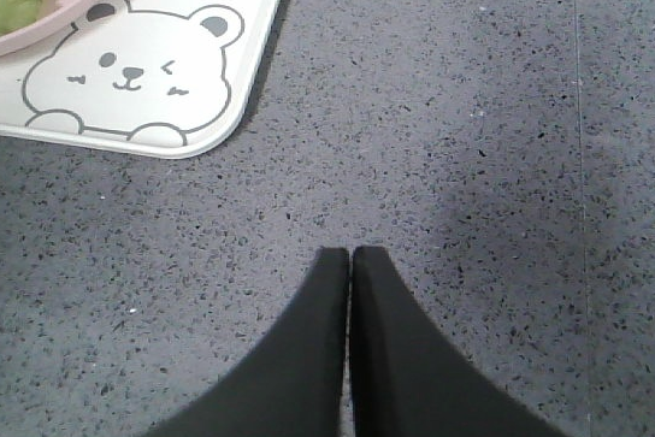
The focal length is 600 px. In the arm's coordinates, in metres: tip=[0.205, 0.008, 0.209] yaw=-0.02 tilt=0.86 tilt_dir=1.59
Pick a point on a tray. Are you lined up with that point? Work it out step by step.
Tray: pixel (151, 74)
Where the gripper would land if lowered straight down: (355, 382)
Error right in the picture ≈ -0.115 m
Error up in the picture ≈ 0.160 m
Picture right, in the arm's axes = (cos(yaw), sin(yaw)) = (cos(-0.02), sin(-0.02)) = (1.000, -0.020)
Picture up, in the arm's axes = (-sin(yaw), cos(yaw)) = (0.020, 1.000)
Move = error right · picture right + error up · picture up = -0.115 · (1.000, -0.020) + 0.160 · (0.020, 1.000) = (-0.112, 0.162) m
Goal = tip + move = (0.205, 0.008) + (-0.112, 0.162) = (0.093, 0.170) m
Length of the move = √((-0.112)² + 0.162²) = 0.197 m
Lined up (within 0.02 m)? 0.197 ≥ 0.02, so no
